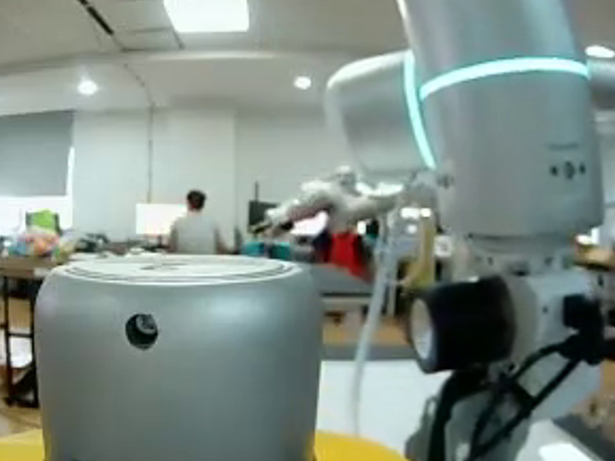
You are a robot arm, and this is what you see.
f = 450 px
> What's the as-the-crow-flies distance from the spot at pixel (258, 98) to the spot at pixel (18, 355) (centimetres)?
367.4 cm
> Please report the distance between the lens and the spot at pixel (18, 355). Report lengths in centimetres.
234.7 cm
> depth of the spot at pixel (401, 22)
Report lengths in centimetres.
344.7 cm
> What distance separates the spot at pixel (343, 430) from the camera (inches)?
19.6 in
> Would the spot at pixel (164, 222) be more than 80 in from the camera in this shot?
yes
